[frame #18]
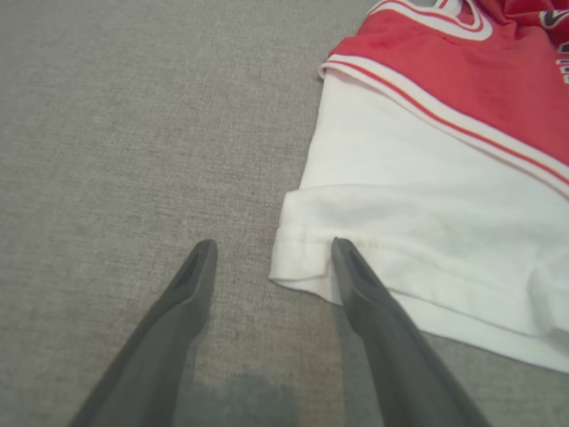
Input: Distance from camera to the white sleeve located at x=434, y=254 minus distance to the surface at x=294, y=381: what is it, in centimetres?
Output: 2.3 centimetres.
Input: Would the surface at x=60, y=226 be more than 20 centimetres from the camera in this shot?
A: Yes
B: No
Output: B
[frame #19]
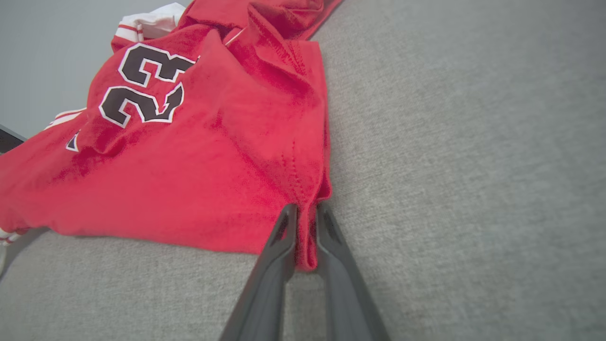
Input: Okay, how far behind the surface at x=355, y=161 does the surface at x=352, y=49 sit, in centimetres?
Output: 3.0 centimetres.
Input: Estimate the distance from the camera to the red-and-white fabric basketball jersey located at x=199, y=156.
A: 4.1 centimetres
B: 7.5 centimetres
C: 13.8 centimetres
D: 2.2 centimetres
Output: C
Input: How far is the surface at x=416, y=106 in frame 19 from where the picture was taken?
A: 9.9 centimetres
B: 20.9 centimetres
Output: A
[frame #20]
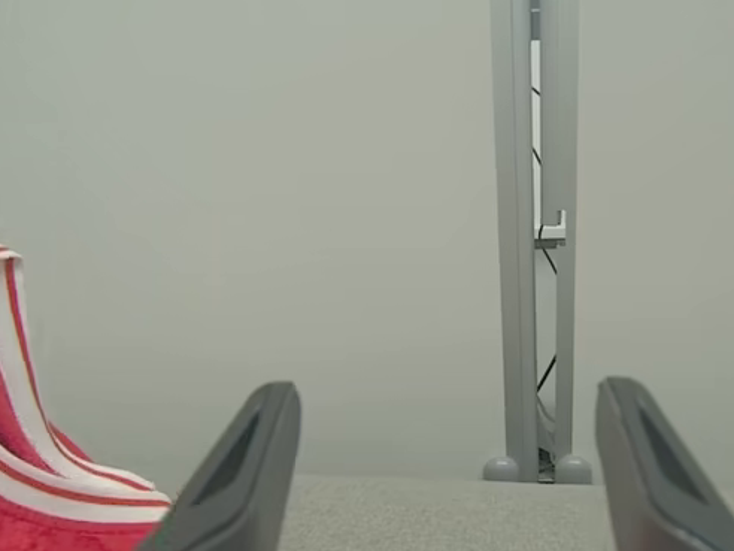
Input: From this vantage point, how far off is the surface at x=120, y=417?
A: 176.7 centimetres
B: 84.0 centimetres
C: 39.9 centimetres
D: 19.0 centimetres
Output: B
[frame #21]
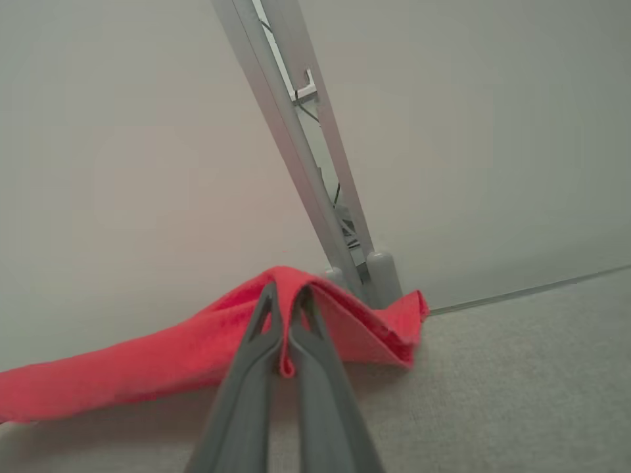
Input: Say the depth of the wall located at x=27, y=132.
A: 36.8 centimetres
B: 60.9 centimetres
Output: A
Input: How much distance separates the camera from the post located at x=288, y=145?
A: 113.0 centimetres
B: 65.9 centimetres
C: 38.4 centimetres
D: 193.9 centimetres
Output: C
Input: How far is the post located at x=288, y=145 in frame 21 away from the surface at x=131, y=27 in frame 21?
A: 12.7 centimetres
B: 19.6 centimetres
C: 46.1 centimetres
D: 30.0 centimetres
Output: B
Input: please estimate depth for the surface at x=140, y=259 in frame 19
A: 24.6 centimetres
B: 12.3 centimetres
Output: B
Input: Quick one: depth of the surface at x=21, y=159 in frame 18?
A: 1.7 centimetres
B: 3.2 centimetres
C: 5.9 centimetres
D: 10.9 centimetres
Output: D
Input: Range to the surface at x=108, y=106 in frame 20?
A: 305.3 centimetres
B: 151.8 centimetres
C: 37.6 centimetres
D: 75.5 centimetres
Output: D
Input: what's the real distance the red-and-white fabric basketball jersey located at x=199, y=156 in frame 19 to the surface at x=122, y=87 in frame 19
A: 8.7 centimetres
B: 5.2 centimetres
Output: A
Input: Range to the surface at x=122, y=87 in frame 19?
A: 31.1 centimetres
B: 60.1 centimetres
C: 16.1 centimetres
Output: C
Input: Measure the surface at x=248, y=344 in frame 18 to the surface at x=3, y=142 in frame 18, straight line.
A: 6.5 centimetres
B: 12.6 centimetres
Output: B
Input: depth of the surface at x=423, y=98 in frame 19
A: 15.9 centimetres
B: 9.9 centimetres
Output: B
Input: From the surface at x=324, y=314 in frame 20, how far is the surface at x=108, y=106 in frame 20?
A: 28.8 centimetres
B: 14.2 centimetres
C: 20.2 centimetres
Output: A
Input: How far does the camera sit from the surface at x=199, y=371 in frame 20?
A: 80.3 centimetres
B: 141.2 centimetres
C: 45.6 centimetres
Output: A
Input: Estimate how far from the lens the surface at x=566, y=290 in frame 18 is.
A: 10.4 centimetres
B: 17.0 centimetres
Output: A
